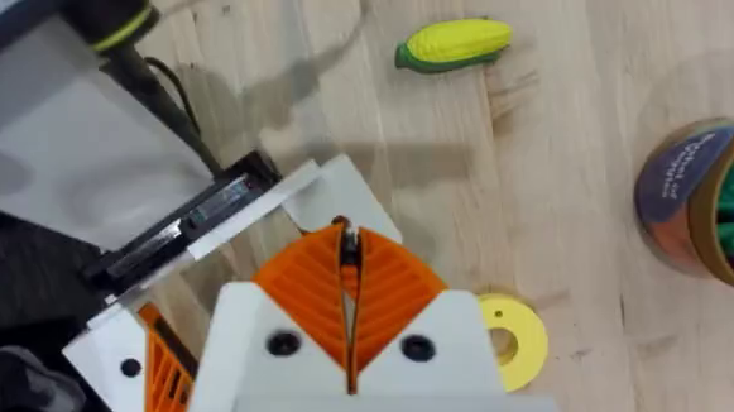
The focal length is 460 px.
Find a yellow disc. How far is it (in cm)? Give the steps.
Position in the image: (509, 315)
Edge pixels: (505, 294), (531, 380)
Size in the image = √((531 − 505)² + (380 − 294)²) = 90 px
Actual size ≈ 8.2 cm
Distance = focal length × actual size ÷ size in the image = 460 × 8.2 ÷ 90 = 41.9 cm
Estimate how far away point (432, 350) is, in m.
0.13
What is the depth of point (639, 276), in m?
0.41
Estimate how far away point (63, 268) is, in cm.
120.6
